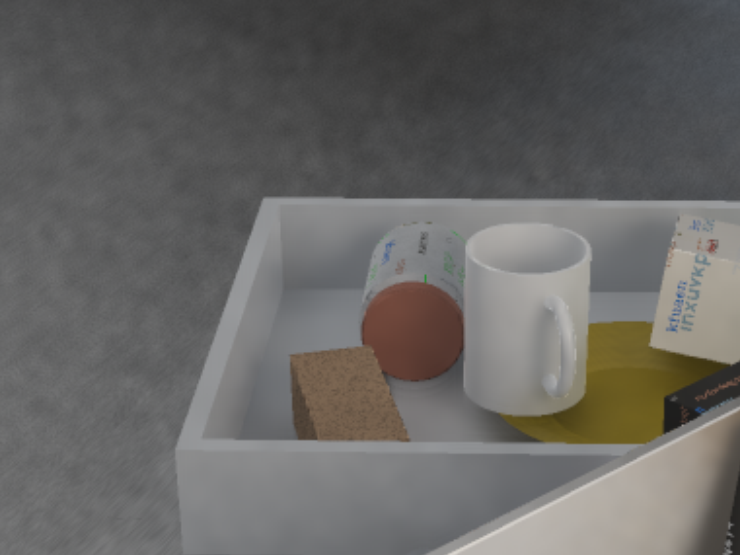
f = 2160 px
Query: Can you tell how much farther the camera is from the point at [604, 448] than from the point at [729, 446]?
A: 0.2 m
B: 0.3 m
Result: A
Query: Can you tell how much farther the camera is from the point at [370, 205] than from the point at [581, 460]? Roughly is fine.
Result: 0.4 m.
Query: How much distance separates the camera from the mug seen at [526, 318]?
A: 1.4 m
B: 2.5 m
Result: A
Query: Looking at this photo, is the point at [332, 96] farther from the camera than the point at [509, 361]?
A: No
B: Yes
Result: B
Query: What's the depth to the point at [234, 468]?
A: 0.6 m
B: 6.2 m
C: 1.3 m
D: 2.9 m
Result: C
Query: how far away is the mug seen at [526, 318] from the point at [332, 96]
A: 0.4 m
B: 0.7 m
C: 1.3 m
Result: B
